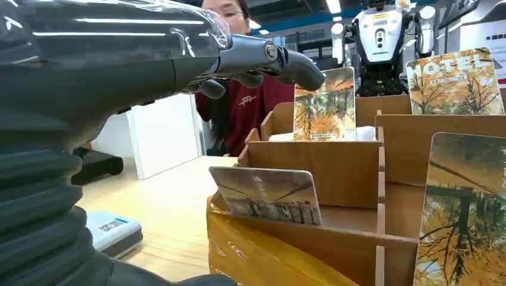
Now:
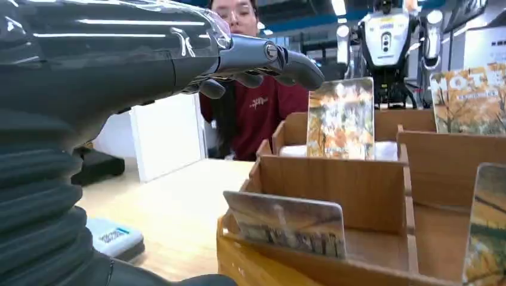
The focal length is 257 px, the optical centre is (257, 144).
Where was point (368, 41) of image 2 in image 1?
[362, 38]
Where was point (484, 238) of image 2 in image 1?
[437, 197]
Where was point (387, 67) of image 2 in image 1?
[382, 63]
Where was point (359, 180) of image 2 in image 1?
[340, 160]
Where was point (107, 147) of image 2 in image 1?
[106, 147]
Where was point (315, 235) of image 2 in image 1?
[292, 204]
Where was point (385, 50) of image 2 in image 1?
[379, 46]
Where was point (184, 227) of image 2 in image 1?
[181, 218]
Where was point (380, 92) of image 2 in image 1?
[377, 88]
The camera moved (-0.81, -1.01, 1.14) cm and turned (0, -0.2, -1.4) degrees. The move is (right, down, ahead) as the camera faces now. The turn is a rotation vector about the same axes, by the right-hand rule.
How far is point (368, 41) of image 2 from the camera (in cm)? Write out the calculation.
Same point in image 1: (362, 38)
Lens distortion: small
Corrected for the turn = (362, 38) rotated by (0, 0.2, 1.4) degrees = (366, 40)
Shift in x = 366 - 368 = -2 px, too small to triangulate
Depth: about 173.1 cm
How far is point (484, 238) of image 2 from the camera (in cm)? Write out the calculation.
Same point in image 1: (437, 197)
Lens distortion: small
Corrected for the turn = (437, 197) rotated by (0, 0.2, 1.4) degrees = (437, 202)
Shift in x = 437 - 484 = -47 px
Pixels from centre = 437 - 257 = 180 px
Depth = (focal length * move right - pixels from centre * move ahead) / shift = (257 * (-0.81) - 180 * 1.14) / (-47) = (-208.17 - 205.2) / (-47) = -413.37 / (-47) = 8.8 cm
